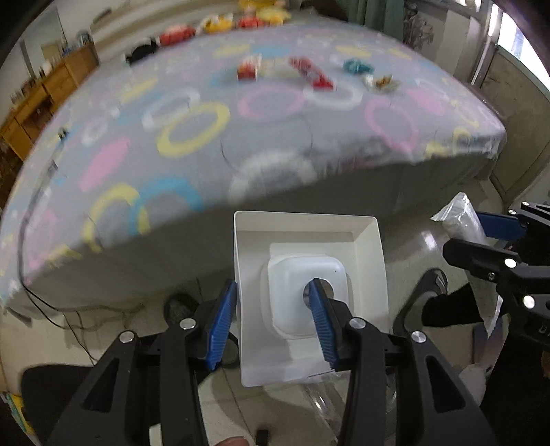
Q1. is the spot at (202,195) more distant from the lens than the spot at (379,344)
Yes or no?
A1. Yes

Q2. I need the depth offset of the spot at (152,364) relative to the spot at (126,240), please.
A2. Around -14.5 centimetres

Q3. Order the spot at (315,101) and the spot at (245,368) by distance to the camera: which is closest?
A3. The spot at (245,368)

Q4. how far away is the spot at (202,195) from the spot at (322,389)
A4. Around 49.6 centimetres

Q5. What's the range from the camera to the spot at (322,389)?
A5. Around 39.1 centimetres

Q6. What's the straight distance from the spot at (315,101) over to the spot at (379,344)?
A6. Around 29.9 centimetres

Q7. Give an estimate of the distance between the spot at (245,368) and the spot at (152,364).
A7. Around 6.6 centimetres

